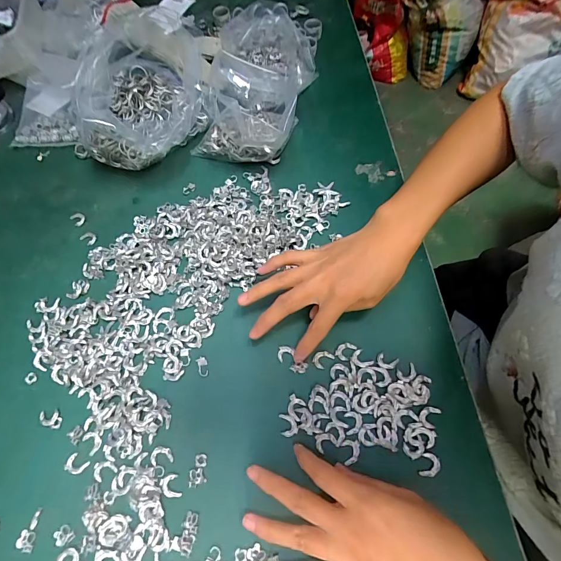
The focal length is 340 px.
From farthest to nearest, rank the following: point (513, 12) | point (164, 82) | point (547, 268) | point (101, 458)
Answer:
point (513, 12) > point (164, 82) > point (101, 458) > point (547, 268)

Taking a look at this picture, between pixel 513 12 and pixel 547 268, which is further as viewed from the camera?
pixel 513 12

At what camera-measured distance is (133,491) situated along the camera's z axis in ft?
0.899

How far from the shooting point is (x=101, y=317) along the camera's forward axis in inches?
13.25

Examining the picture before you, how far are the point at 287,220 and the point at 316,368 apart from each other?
167 millimetres

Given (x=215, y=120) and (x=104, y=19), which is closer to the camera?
(x=215, y=120)

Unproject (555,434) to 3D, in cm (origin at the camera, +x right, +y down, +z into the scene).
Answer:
(17.5, 9.8, 22.3)

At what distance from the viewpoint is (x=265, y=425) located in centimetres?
30.0

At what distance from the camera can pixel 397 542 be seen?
0.212 metres

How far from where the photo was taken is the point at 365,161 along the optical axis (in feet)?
1.384

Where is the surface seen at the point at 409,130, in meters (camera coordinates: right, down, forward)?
(0.550, -0.645, 1.474)

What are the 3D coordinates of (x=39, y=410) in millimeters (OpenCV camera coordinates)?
(-224, 121, 305)

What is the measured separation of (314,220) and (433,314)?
15.8 cm

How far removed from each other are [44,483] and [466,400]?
1.219ft

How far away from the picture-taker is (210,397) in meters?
0.309

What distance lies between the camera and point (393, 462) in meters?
0.284

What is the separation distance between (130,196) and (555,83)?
42.5 cm

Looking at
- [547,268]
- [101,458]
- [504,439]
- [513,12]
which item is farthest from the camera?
[513,12]

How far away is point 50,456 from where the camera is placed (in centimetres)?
28.9

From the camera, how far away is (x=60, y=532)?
265 mm

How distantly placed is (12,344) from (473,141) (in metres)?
0.498

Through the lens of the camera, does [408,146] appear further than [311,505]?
Yes

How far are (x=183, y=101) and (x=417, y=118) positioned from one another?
1.390 m
